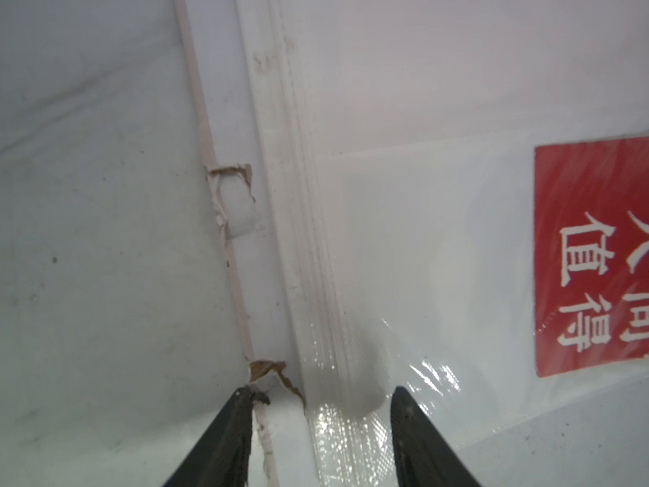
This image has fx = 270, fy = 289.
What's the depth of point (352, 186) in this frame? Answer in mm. 96
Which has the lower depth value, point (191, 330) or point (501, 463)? point (191, 330)
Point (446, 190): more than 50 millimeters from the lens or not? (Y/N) Y
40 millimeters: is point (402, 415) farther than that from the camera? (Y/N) Y
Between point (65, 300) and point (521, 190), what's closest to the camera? point (65, 300)
